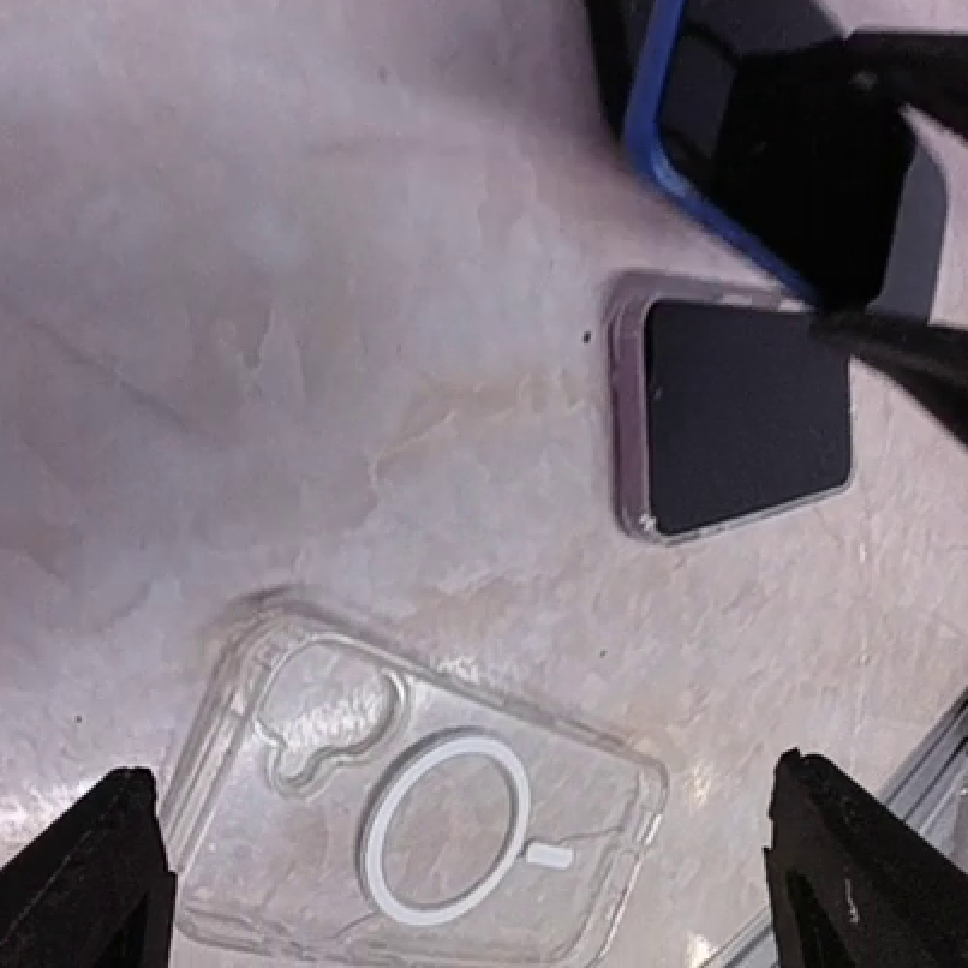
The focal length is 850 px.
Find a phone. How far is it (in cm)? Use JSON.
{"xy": [733, 428], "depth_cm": 26.6}
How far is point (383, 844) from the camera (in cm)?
18.6
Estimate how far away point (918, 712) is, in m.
0.413
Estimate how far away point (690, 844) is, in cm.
26.6
